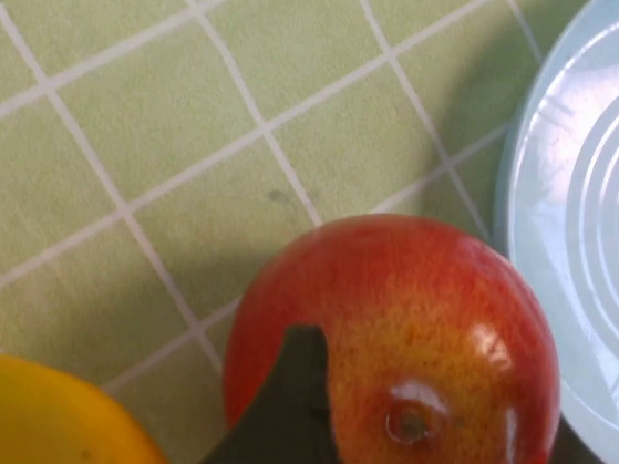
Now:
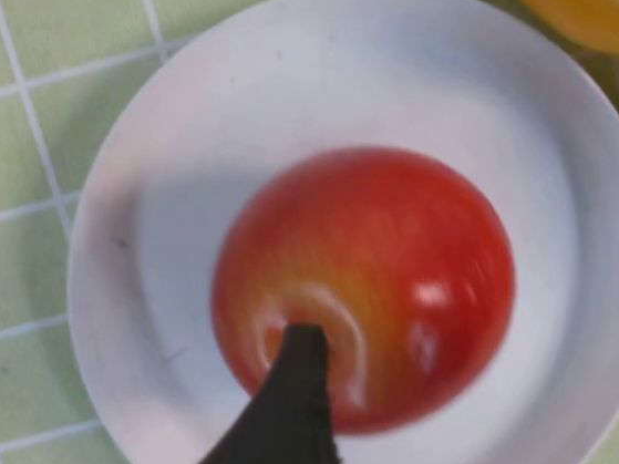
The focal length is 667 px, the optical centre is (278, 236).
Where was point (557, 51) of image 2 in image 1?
out of view
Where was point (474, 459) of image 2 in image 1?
out of view
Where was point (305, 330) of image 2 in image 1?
on the gripper
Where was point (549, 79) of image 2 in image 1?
out of view
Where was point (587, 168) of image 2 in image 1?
out of view
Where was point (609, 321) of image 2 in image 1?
out of view
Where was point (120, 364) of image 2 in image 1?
out of view
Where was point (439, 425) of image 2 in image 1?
out of view
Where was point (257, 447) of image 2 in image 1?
on the gripper
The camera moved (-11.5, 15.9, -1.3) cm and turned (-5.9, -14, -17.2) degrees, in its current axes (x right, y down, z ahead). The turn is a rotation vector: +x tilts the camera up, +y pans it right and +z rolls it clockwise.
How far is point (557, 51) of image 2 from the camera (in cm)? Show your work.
Same point in image 1: out of view, so can't triangulate
Estimated depth ≈ 20.1 cm
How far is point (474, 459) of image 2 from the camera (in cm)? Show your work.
Same point in image 1: out of view, so can't triangulate
Estimated depth ≈ 23.5 cm
